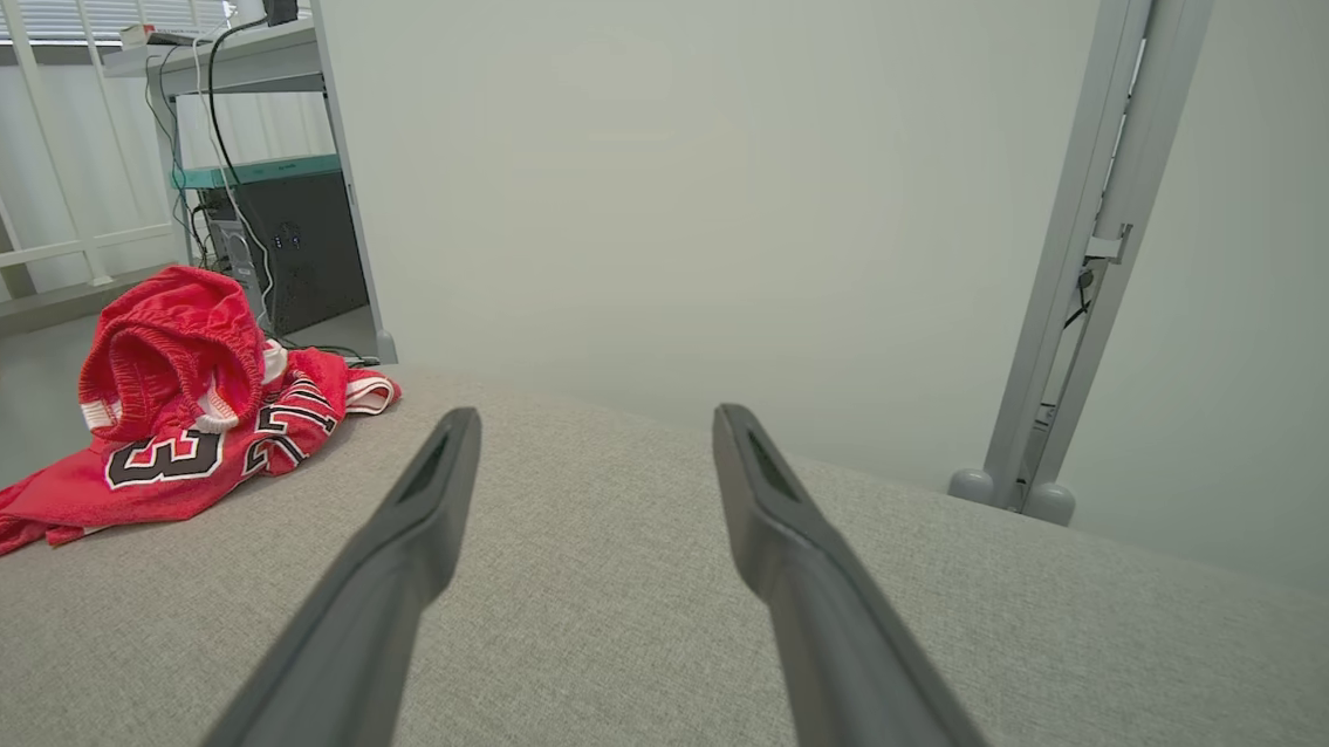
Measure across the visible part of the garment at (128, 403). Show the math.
True size ≈ 13.2 cm
Edges: (91, 346), (199, 511)
Apparent size = √((199 − 91)² + (511 − 346)²) = 197 px
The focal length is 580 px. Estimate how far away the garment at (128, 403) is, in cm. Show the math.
Depth = focal length × true size ÷ apparent size = 580 × 13.2 ÷ 197 = 38.9 cm
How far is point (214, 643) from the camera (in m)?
0.274
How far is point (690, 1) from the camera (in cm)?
59.3
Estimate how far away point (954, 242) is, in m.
0.541
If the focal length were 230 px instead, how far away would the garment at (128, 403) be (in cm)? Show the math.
Depth = focal length × true size ÷ apparent size = 230 × 13.2 ÷ 197 = 15.4 cm
